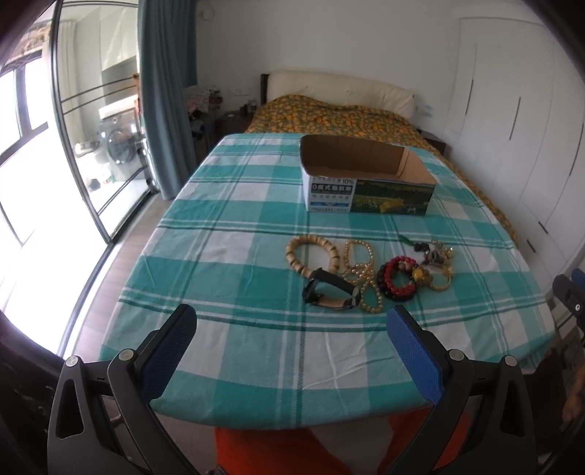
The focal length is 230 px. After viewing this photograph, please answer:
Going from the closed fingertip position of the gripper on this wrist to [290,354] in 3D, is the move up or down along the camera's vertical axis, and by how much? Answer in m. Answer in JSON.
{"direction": "down", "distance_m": 0.095}

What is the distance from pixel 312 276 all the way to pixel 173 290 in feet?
0.66

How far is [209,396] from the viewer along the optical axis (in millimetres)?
194

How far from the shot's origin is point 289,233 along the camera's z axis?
390mm

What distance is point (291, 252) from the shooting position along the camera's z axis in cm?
34.4

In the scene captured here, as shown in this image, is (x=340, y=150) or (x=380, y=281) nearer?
(x=380, y=281)

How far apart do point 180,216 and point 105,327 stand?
1.09 m

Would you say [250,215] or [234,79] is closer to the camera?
[250,215]

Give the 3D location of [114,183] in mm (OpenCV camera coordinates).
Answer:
(-2078, -688, 2008)

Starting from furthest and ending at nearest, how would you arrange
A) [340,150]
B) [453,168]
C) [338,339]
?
[453,168], [340,150], [338,339]

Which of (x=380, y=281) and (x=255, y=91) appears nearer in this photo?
(x=380, y=281)

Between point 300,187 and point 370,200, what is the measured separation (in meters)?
0.16

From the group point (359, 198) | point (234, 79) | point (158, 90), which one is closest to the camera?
point (359, 198)

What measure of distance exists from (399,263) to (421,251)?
0.08 metres

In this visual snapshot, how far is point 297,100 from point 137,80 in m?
1.51

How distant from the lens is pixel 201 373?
0.695 feet

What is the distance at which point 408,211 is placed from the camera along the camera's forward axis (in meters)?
0.43

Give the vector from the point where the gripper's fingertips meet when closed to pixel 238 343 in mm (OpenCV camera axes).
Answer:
(-61, 86, 115)

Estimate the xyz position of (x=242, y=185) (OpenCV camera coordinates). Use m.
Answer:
(-0.112, -0.133, 0.506)

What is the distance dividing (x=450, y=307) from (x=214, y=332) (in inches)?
13.59

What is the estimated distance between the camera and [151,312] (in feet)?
0.86

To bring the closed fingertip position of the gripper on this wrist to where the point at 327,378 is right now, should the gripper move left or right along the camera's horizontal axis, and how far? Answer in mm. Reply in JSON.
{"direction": "right", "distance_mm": 42}

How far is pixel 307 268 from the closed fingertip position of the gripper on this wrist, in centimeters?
19.2

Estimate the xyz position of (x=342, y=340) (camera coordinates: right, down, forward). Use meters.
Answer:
(0.063, 0.120, 0.253)

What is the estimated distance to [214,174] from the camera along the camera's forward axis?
1.803 ft

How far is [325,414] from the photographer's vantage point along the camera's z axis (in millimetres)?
185

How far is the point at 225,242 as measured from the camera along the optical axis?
1.211 feet
